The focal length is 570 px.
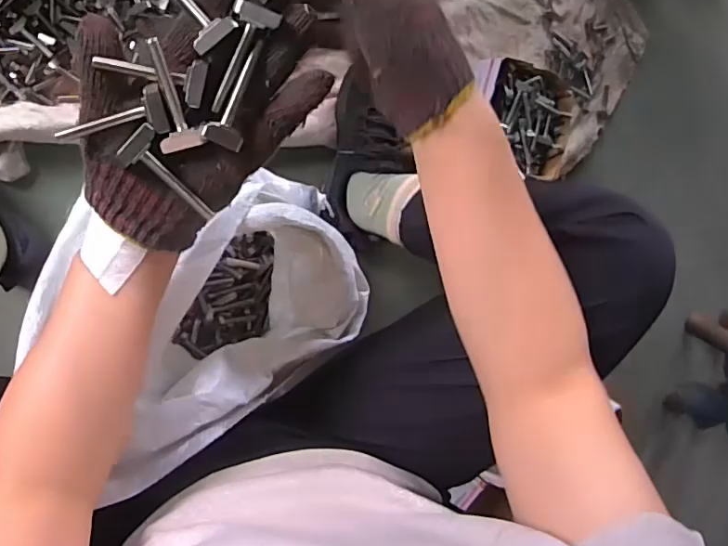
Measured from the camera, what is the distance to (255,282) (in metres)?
0.593

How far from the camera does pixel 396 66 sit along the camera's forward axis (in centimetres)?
28.7

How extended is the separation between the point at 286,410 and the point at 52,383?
22.8 centimetres

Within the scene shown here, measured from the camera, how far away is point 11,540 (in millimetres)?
235

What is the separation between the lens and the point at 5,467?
263mm

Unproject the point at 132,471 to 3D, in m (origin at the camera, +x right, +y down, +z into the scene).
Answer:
(-0.155, 0.149, 0.370)

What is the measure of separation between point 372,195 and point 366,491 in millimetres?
349

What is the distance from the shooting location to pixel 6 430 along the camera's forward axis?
0.272 m

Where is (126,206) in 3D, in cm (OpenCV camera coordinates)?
(-12.7, -3.5, 28.5)

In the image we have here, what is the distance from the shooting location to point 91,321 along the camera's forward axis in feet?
0.940

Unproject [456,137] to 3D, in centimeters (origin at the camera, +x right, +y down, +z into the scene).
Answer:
(5.3, -7.2, 30.8)

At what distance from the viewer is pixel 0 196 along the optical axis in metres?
0.530

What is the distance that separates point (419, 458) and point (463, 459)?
56mm

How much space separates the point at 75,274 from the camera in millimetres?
297

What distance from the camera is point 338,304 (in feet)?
1.492

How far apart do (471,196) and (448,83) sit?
0.064m
